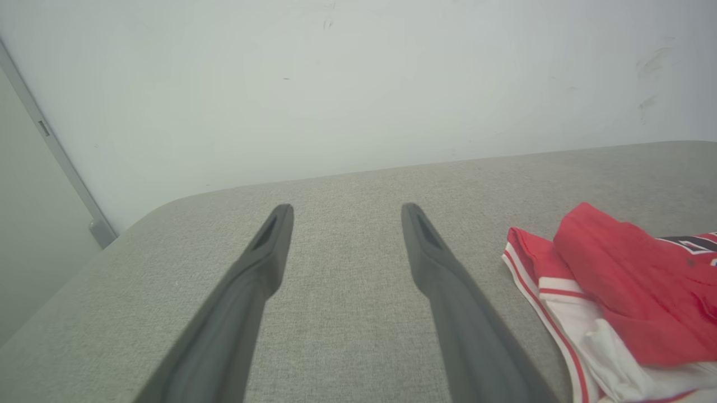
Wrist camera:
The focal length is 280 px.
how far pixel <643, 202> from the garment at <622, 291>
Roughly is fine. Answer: ~229 mm
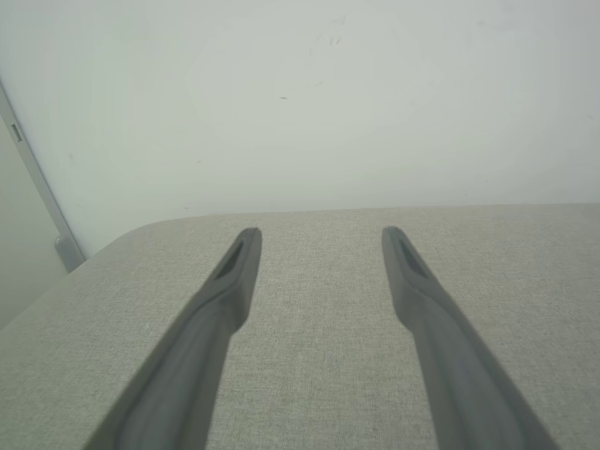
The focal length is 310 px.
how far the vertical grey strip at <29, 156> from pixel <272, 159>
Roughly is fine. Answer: ~583 mm
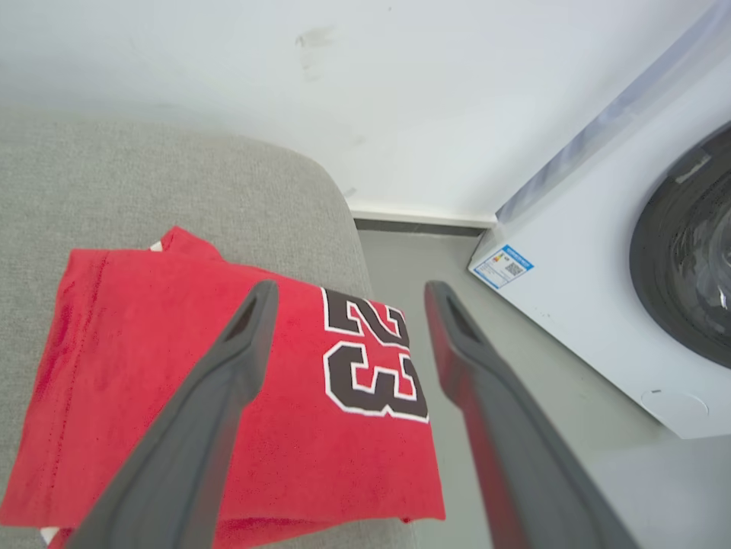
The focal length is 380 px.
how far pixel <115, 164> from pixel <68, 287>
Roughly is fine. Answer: ~144 mm
